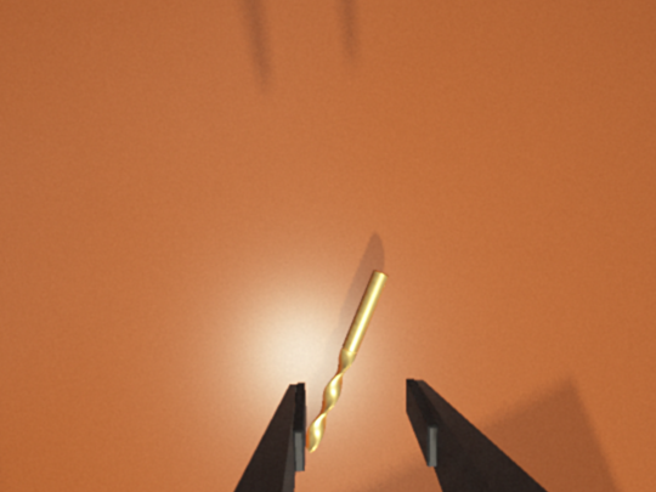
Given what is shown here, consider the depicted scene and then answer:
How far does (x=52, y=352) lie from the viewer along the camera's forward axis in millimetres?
157

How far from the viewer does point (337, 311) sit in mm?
171

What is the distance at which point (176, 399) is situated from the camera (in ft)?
0.534

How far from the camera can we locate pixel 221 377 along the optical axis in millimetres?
165

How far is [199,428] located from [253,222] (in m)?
0.080

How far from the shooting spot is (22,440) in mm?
155

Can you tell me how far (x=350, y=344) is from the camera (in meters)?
0.165

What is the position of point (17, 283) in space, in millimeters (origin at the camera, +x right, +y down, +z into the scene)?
(-111, 14, 155)

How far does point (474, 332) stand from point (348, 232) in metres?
0.066

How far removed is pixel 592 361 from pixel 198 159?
18.0cm

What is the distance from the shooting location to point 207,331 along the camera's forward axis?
0.539ft

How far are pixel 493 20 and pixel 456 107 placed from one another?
0.039 m

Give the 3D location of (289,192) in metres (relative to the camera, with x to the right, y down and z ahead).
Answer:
(-0.015, -0.020, 0.168)

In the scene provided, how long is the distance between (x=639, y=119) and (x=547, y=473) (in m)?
0.154

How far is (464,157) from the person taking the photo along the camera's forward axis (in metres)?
0.178

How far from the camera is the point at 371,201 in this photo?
173 millimetres

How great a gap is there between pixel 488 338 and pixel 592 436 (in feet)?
0.207

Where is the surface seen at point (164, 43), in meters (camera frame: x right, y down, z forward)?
(-0.060, -0.075, 0.162)
